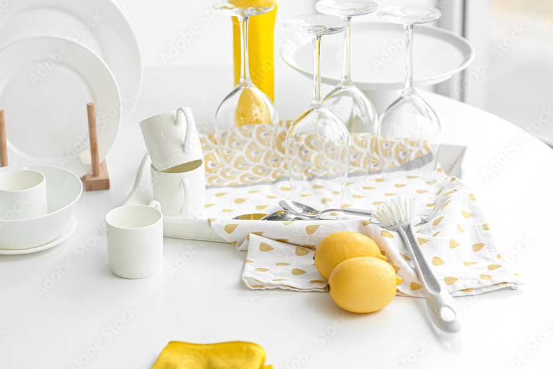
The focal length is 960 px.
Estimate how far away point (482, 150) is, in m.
1.25
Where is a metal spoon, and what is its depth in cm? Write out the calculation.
Pixel: (317, 213)
Edge pixels: (278, 203), (426, 219)
Apparent span = sqrt((426 - 278)**2 + (219 - 203)**2) = 149 px
Physical span ~ 16.9 cm
Distance from the camera = focal length * physical span / apparent span = 960 * 16.9 / 149 = 108.9 cm
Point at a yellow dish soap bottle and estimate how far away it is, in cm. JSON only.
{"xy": [256, 29], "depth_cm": 129.8}
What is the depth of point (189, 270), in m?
1.03
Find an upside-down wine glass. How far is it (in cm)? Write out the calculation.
Pixel: (317, 129)
Edge pixels: (316, 14), (317, 205)
Apparent span = sqrt((317 - 316)**2 + (205 - 14)**2) = 191 px
Physical span ~ 22.6 cm
Distance from the camera = focal length * physical span / apparent span = 960 * 22.6 / 191 = 113.6 cm
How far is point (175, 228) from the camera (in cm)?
107.4
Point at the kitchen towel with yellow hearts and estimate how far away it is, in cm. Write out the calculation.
Pixel: (300, 239)
Edge pixels: (206, 188), (520, 279)
Apparent span = sqrt((520 - 206)**2 + (279 - 188)**2) = 327 px
Physical span ~ 35.9 cm
Distance from the camera = focal length * physical span / apparent span = 960 * 35.9 / 327 = 105.4 cm
